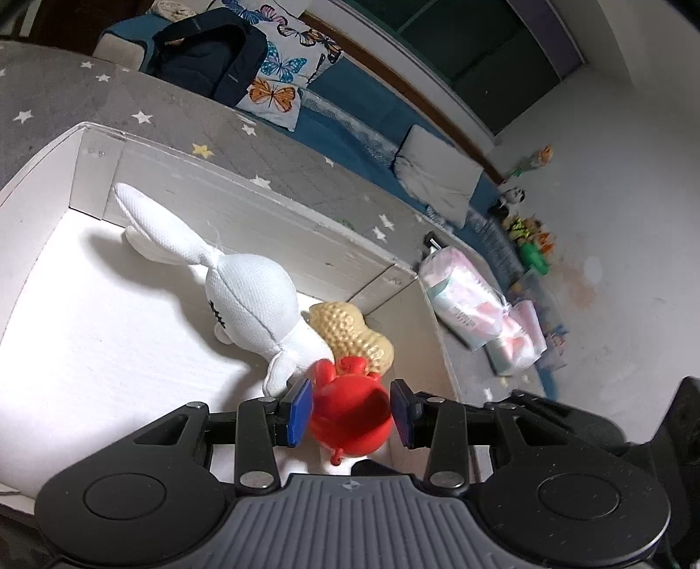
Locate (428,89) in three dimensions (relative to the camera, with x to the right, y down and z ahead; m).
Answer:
(0.562, -1.621, 1.985)

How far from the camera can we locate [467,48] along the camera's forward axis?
1844 mm

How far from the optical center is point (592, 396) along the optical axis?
1.528 m

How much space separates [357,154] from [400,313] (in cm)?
145.9

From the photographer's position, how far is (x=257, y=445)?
73 millimetres

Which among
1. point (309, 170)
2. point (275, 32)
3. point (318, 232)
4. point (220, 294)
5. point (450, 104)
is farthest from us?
point (450, 104)

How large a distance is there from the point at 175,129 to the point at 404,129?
1.722 meters

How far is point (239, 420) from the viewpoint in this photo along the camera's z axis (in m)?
0.085

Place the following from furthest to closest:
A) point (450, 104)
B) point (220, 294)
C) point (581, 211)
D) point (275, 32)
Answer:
1. point (450, 104)
2. point (581, 211)
3. point (275, 32)
4. point (220, 294)

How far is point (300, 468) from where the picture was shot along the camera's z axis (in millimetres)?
176

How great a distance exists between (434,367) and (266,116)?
1.269 m

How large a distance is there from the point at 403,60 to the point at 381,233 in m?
2.149

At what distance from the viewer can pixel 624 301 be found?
1.487 m

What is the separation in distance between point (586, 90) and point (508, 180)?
1.241 metres

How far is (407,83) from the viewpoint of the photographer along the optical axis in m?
1.783

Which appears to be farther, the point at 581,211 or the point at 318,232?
the point at 581,211

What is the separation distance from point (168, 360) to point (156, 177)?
106 millimetres

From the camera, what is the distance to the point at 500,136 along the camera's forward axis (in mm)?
2504

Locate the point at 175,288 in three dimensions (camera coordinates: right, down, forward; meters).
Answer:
(-0.112, -0.012, 0.185)

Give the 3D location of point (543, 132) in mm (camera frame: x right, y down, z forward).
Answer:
(1624, -1481, 2123)

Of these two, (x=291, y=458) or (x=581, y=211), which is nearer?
(x=291, y=458)

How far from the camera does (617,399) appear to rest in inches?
54.77

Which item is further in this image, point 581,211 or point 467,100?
point 467,100
